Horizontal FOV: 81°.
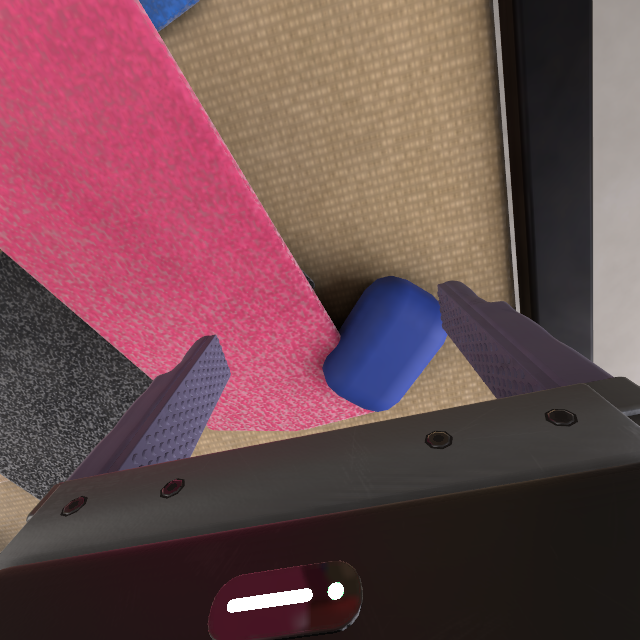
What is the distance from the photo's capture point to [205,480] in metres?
0.070

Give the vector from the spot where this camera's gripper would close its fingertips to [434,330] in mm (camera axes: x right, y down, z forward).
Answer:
(65, 1, 39)

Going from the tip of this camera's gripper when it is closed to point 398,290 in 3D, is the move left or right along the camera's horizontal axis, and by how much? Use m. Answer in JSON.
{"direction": "right", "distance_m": 0.043}

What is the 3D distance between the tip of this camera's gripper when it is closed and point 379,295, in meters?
0.055

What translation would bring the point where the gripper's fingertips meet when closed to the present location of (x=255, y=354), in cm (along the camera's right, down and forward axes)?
(-4.8, 1.8, 6.5)

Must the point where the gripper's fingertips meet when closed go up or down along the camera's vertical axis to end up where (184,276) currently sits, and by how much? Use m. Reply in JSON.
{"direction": "up", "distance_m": 0.030}

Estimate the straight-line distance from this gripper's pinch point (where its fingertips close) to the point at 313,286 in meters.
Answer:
0.078

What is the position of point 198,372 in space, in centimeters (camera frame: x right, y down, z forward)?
(-5.2, 2.2, 15.8)

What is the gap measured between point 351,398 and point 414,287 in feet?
0.271

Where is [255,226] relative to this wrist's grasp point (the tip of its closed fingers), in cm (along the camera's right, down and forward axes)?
(-3.7, -5.3, 0.4)

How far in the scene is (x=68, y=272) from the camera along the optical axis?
211mm

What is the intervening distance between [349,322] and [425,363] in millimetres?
55

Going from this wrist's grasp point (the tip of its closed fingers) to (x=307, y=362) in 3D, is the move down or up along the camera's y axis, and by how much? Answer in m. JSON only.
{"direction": "down", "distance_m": 0.023}

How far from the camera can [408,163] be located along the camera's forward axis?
0.776 ft

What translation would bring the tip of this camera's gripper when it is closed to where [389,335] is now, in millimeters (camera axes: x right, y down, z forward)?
(38, 4, 38)

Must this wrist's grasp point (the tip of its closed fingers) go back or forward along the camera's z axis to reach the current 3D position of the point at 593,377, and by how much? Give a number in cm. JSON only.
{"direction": "back", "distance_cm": 9.9}

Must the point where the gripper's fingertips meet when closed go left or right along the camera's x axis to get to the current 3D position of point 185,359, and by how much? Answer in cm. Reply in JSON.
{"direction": "left", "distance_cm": 6.4}

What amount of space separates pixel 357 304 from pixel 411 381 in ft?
0.201

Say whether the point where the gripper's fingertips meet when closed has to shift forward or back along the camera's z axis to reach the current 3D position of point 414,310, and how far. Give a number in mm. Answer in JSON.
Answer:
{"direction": "forward", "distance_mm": 35}

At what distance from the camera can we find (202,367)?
0.535 feet
